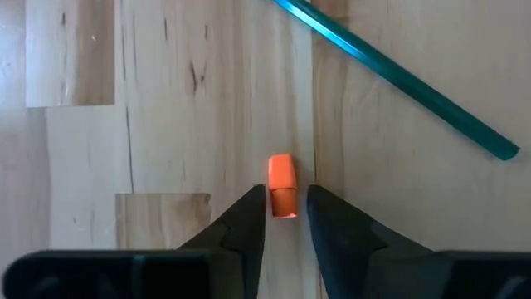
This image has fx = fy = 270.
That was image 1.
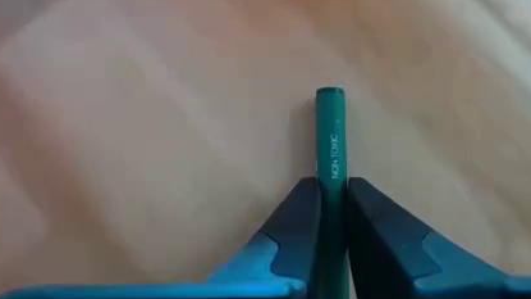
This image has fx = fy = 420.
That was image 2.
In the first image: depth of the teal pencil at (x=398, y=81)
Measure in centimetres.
10.2
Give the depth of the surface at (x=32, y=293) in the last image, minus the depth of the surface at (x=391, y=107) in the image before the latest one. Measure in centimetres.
-6.8
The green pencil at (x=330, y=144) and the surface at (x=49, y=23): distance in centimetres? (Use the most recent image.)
8.7
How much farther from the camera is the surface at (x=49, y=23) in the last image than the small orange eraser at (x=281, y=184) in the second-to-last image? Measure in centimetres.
2.2
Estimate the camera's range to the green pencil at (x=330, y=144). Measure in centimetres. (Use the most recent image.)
10.3
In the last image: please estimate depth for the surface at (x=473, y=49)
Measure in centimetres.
11.6
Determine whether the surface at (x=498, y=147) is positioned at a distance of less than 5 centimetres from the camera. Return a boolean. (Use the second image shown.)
False
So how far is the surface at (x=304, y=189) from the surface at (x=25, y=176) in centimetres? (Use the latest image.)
7.5
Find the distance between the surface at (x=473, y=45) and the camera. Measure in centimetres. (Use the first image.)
10.2
